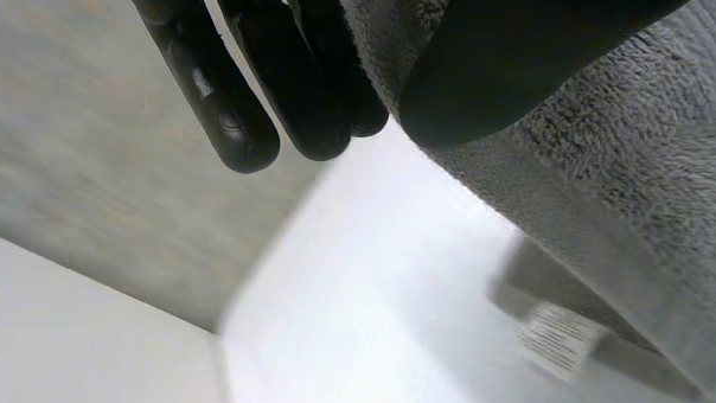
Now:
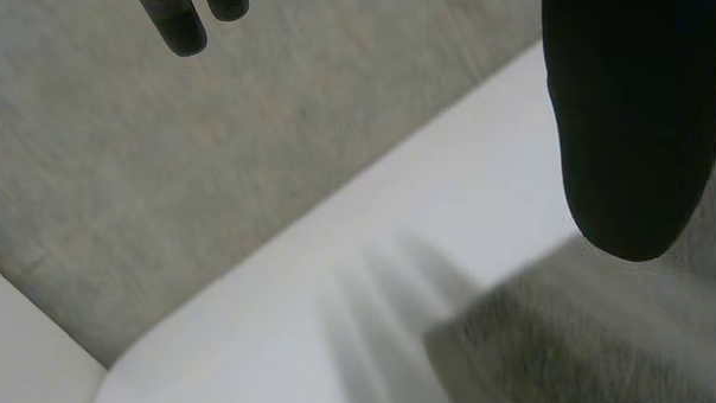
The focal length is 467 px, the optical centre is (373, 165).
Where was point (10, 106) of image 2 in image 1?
[87, 179]
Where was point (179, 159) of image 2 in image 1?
[215, 177]
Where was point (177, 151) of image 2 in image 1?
[211, 172]
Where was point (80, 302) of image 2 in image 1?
[179, 297]
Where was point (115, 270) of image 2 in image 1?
[196, 268]
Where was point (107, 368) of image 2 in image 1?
[214, 334]
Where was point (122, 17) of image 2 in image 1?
[142, 90]
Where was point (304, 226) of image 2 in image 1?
[318, 196]
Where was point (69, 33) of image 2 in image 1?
[110, 115]
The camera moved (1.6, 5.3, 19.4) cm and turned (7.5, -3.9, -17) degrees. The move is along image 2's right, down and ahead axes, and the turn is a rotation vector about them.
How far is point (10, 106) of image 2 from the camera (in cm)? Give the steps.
Same point in image 1: (87, 179)
Lens distortion: small
Corrected for the turn = (87, 179) rotated by (-7.5, 3.9, 17) degrees = (128, 161)
Disparity in x = 128 − 10 = 118 px
Pixels from centre = 128 − 373 = -245 px
Depth = (focal length × move right − pixels from centre × move ahead) / disparity = (467 × 1.6 − (-245) × 19.4) / 118 = (747.2 − (-4753)) / 118 = 5500.2 / 118 = 46.6 cm
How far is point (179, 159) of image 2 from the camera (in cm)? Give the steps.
Same point in image 1: (215, 177)
Lens distortion: small
Corrected for the turn = (215, 177) rotated by (-7.5, 3.9, 17) degrees = (243, 195)
Disparity in x = 243 − 179 = 64 px
Pixels from centre = 243 − 373 = -130 px
Depth = (focal length × move right − pixels from centre × move ahead) / disparity = (467 × 1.6 − (-130) × 19.4) / 64 = (747.2 − (-2522)) / 64 = 3269.2 / 64 = 51.1 cm
